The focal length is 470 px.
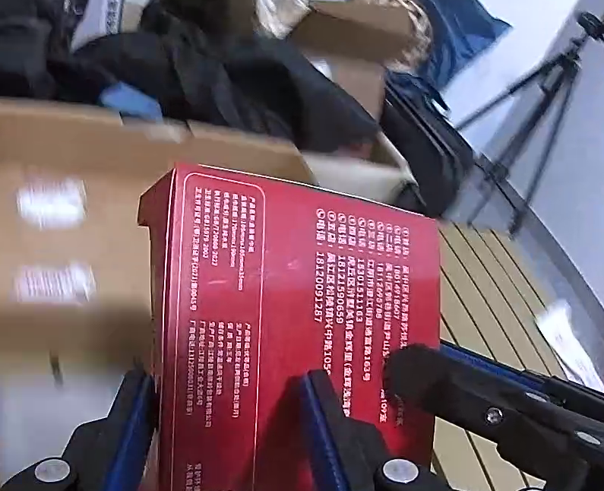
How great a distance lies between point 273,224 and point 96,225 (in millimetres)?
292

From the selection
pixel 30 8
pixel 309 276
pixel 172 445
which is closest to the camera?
pixel 172 445

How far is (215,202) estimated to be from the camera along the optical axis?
0.121m

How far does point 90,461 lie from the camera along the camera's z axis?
0.077 meters

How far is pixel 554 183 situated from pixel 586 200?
8.69 inches

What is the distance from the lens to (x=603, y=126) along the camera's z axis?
6.723 feet

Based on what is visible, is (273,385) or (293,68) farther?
(293,68)

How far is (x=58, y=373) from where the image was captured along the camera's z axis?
0.260m

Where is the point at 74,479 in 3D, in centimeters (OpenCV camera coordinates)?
(-3.9, 4.2, 6.8)

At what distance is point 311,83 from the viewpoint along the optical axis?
50.2 centimetres

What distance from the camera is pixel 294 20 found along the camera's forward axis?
0.585m

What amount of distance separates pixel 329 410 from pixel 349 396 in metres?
0.033

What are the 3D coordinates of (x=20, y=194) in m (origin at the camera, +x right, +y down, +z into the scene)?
(-0.241, -0.047, 0.351)

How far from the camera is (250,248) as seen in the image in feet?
0.409

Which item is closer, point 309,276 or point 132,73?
point 309,276

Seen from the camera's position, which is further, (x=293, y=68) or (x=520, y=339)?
(x=520, y=339)

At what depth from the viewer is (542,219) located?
2.396m

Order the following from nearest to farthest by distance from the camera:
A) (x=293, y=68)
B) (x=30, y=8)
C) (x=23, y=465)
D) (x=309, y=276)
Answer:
(x=309, y=276)
(x=23, y=465)
(x=293, y=68)
(x=30, y=8)

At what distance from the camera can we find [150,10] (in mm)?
744

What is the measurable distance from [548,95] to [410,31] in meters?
0.623

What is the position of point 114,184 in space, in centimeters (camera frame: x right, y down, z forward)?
(-17.6, -5.9, 41.5)

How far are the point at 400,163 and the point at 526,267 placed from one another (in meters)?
0.293

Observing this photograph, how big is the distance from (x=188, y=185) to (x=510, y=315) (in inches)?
23.74
